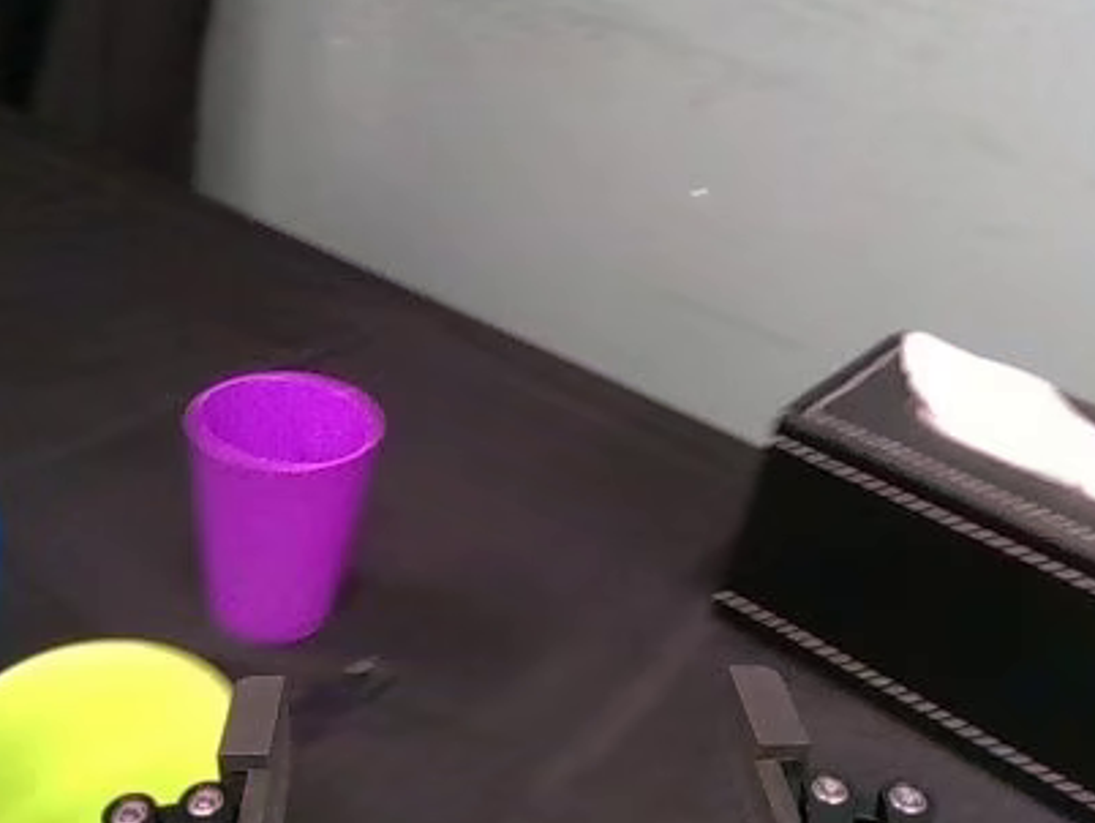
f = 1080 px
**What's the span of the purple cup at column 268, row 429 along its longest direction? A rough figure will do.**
96 millimeters

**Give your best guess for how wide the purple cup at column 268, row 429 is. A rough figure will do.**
56 millimeters

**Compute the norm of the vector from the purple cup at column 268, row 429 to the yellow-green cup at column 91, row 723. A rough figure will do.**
155 millimeters

